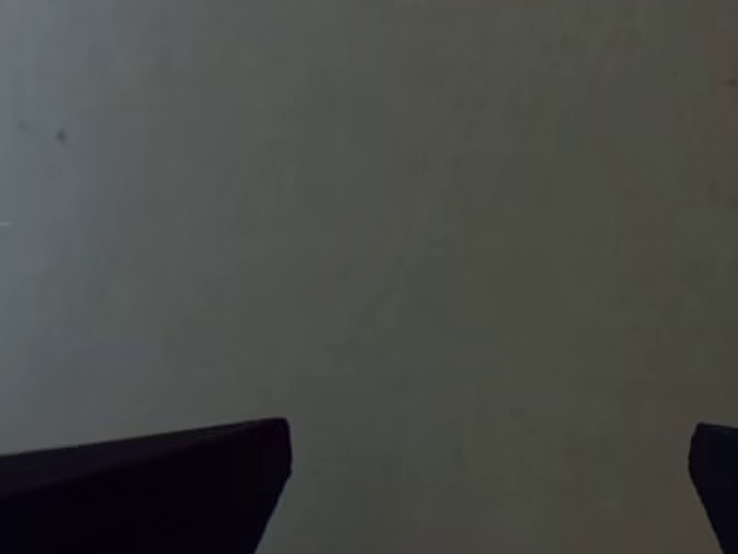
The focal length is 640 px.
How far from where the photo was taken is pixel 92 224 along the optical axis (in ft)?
1.644

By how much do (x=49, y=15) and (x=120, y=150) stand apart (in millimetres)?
158

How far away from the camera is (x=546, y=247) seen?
0.466 m

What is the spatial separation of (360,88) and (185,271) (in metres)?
0.195

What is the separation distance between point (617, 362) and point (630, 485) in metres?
0.106

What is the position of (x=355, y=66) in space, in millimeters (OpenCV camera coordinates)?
(-14, -160, 473)

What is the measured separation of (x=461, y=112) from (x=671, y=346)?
24.5 cm

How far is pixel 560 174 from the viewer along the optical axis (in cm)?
46.2

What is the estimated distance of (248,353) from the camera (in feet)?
1.617

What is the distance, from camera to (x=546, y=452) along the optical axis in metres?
0.474

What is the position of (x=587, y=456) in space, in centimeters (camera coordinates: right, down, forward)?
(16.9, 14.3, 47.1)

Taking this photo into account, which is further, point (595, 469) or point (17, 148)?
point (17, 148)

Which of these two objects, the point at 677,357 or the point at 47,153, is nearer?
the point at 677,357

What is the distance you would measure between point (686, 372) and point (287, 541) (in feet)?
1.163

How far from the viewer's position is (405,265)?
0.477 m

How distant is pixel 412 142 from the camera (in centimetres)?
47.2

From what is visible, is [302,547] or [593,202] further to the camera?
[302,547]

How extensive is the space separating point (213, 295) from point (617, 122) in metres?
0.340

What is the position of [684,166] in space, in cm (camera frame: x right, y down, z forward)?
(24.3, -8.7, 45.1)

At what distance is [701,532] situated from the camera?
465 mm

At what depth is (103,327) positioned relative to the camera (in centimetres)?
50.5
